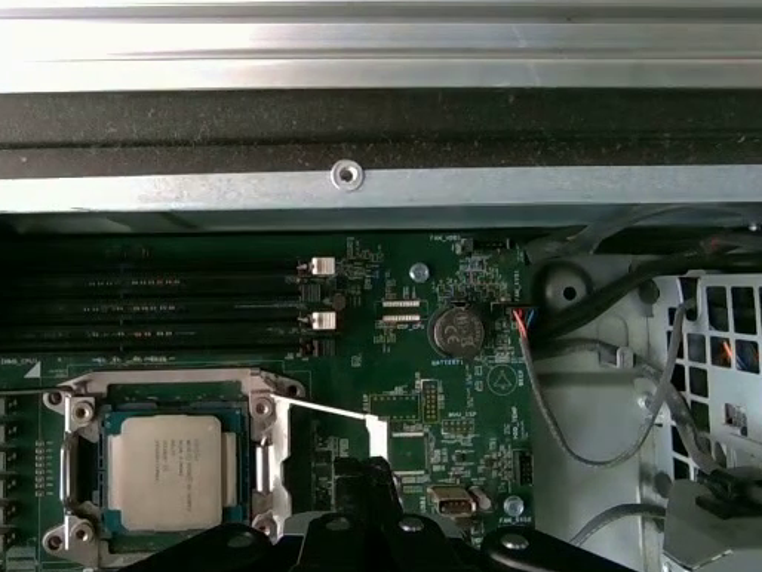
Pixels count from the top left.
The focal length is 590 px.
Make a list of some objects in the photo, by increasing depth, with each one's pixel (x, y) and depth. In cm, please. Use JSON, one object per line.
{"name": "gray cable", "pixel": [660, 394], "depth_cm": 21.5}
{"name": "metal CPU socket bracket", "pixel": [77, 538], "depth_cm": 22.2}
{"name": "gray cable", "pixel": [653, 511], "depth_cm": 24.8}

